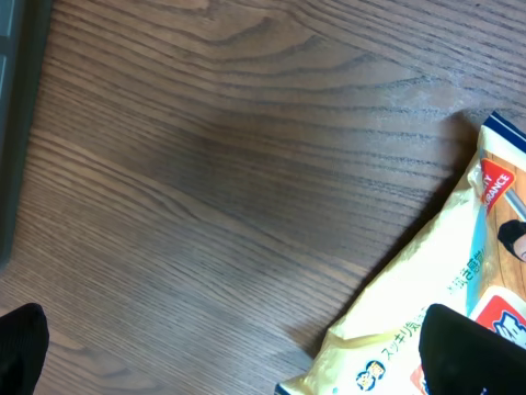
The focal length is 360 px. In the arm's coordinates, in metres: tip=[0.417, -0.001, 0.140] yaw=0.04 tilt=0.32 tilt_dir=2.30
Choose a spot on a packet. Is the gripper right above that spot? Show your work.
Packet: pixel (487, 262)
Going straight down, the gripper lands at: (272, 204)
Offset right in the picture ≈ 0.120 m
Offset up in the picture ≈ -0.021 m
Picture right, in the arm's axes = (cos(yaw), sin(yaw)) = (cos(0.04), sin(0.04)) = (0.999, 0.040)
Picture up, in the arm's axes = (-sin(yaw), cos(yaw)) = (-0.040, 0.999)
Move = offset right · picture right + offset up · picture up = 0.120 · (0.999, 0.040) + (-0.021) · (-0.040, 0.999) = (0.121, -0.016) m
Target = tip + move = (0.417, -0.001) + (0.121, -0.016) = (0.538, -0.017) m
Distance to move = √(0.121² + (-0.016)²) = 0.122 m
Lined up (within 0.02 m)? 0.122 ≥ 0.02, so no
